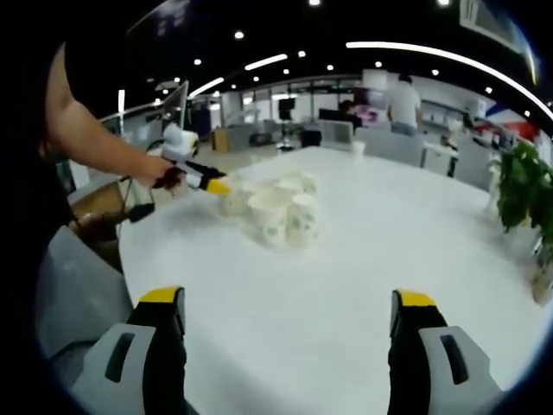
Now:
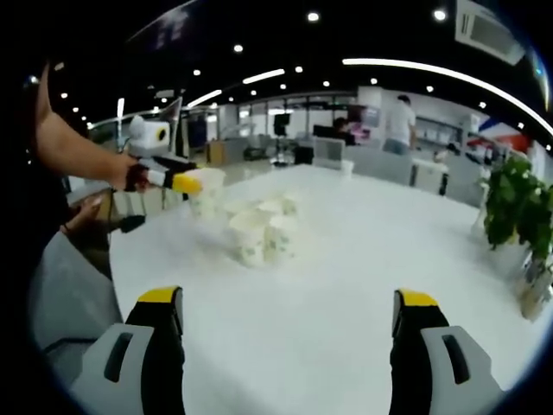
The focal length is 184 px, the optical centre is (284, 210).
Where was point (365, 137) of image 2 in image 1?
[372, 119]
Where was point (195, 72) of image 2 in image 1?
[196, 61]
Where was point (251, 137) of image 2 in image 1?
[255, 123]
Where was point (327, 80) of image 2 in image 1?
[330, 64]
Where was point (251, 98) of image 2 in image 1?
[254, 84]
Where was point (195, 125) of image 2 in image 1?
[199, 114]
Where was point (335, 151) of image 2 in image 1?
[344, 134]
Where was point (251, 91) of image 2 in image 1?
[253, 77]
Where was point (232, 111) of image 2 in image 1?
[236, 98]
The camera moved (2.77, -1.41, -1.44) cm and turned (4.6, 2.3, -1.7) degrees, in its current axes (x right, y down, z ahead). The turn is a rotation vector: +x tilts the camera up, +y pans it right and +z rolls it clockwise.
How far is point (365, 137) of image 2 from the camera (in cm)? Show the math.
In image 1: (372, 119)
Lens distortion: too large to triangulate
Estimated depth ≈ 262.2 cm
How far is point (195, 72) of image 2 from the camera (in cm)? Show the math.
In image 1: (196, 61)
Lens distortion: too large to triangulate
Estimated depth ≈ 297.1 cm
